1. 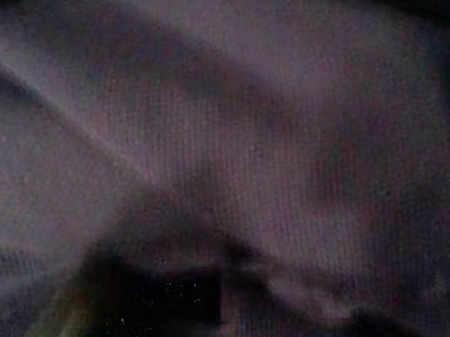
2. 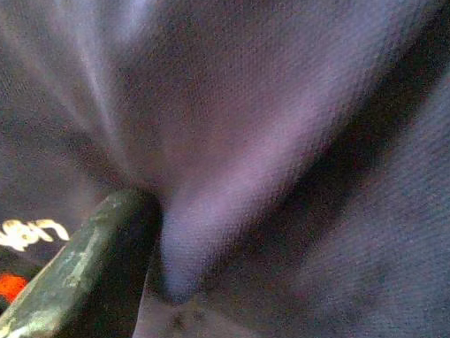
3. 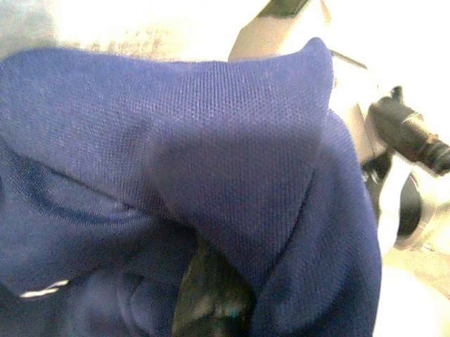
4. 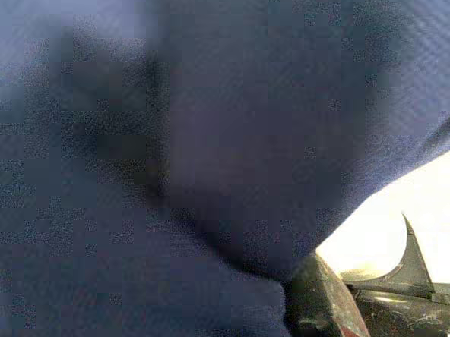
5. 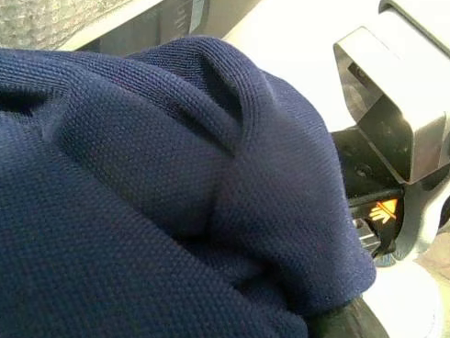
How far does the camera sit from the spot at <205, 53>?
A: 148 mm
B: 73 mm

B: 73 mm

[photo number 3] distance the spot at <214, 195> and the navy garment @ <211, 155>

8 mm

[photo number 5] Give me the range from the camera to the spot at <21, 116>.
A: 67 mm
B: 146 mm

A: 67 mm

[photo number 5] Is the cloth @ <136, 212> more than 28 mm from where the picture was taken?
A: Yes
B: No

A: Yes

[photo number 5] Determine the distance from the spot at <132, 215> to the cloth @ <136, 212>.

1 mm

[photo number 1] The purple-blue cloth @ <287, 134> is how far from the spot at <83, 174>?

33 mm

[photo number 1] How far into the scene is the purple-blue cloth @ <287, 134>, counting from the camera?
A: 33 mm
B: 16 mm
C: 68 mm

C: 68 mm

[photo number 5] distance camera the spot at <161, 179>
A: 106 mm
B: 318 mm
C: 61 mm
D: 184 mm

C: 61 mm

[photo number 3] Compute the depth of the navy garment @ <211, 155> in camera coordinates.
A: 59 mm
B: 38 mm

A: 59 mm

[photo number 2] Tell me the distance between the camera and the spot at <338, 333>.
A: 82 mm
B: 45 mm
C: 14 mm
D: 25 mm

A: 82 mm

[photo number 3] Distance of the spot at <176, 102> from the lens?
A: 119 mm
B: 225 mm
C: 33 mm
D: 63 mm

D: 63 mm

